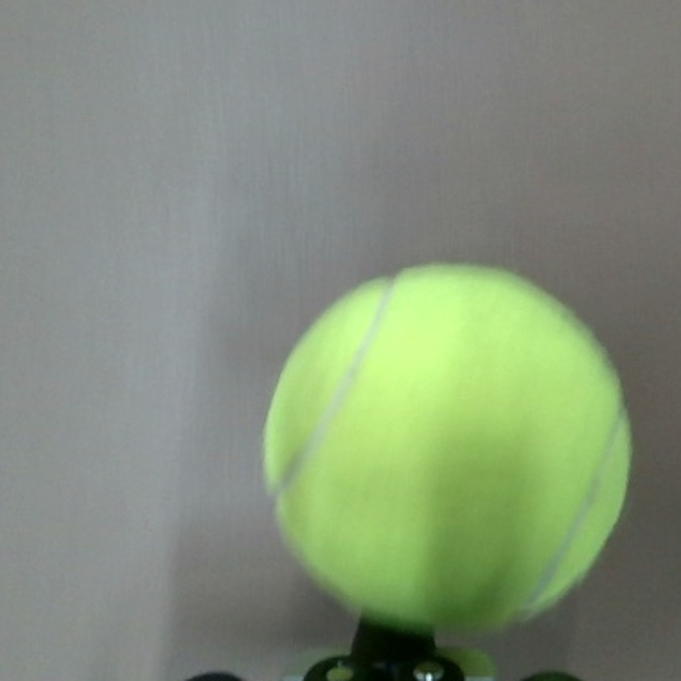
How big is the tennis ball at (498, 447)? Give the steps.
Physical size ≈ 6.3 cm
Edge pixels: (265, 447), (629, 447)
Size in the image = 629 − 265 = 364 px
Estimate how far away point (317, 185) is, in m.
0.153
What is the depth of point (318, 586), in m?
0.155
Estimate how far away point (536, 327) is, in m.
0.115
